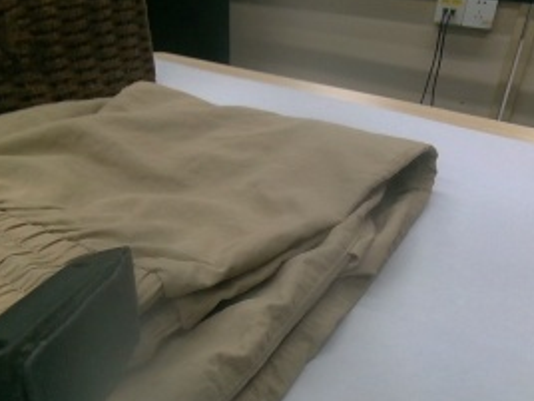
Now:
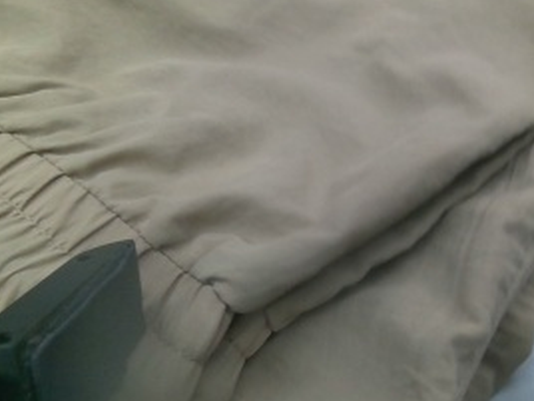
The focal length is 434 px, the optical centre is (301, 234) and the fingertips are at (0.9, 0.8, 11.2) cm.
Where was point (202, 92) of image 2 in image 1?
[150, 211]
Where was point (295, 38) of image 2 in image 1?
[212, 181]
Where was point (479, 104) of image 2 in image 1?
[307, 213]
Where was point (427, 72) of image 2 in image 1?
[284, 197]
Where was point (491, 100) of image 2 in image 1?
[314, 211]
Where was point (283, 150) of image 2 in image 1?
[198, 237]
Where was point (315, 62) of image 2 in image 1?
[222, 193]
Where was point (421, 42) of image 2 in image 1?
[284, 181]
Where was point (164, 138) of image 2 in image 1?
[125, 229]
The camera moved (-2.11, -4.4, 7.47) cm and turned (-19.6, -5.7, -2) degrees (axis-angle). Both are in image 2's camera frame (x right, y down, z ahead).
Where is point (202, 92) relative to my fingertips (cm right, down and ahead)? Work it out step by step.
Same point in image 1: (150, 211)
Lens distortion: small
Corrected for the turn = (150, 211) rotated by (19.6, 5.7, 2) degrees = (191, 51)
Parallax in y = 51 - 92 = -41 px
Pixels from centre = 51 - 234 = -183 px
Depth = (focal length · move down - pixels from centre · move ahead) / parallax = (434 · (-4.4) - (-183) · 7.47) / (-41) = (-1909.6 - (-1367.01)) / (-41) = -542.59 / (-41) = 13.2 cm
Right of the camera = (x - centre x) · depth / focal length = (202 - 301) · 13.2 / 434 = -3.0 cm
Down from the camera = (y - centre y) · depth / focal length = (92 - 234) · 13.2 / 434 = -4.3 cm
From the fingertips = (right, down, depth) - fingertips = (-3.0, -4.3, 13.2) - (0.9, 0.8, 11.2) = (-3.9, -5.1, 2.0) cm
Between the fingers? no
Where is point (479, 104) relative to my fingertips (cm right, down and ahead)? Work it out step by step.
Same point in image 1: (307, 213)
Lens distortion: small
Corrected for the turn = (307, 213) rotated by (19.6, 5.7, 2) degrees = (357, 56)
Parallax in x = 357 - 479 = -122 px
Pixels from centre = 357 - 301 = 56 px
Depth = (focal length · move right - pixels from centre · move ahead) / parallax = (434 · (-2.11) - 56 · 7.47) / (-122) = (-915.74 - 418.32) / (-122) = -1334.06 / (-122) = 10.9 cm
Right of the camera = (x - centre x) · depth / focal length = (479 - 301) · 10.9 / 434 = 4.5 cm
Down from the camera = (y - centre y) · depth / focal length = (104 - 234) · 10.9 / 434 = -3.3 cm
From the fingertips = (right, down, depth) - fingertips = (4.5, -3.3, 10.9) - (0.9, 0.8, 11.2) = (3.6, -4.1, -0.3) cm
Between the fingers? no
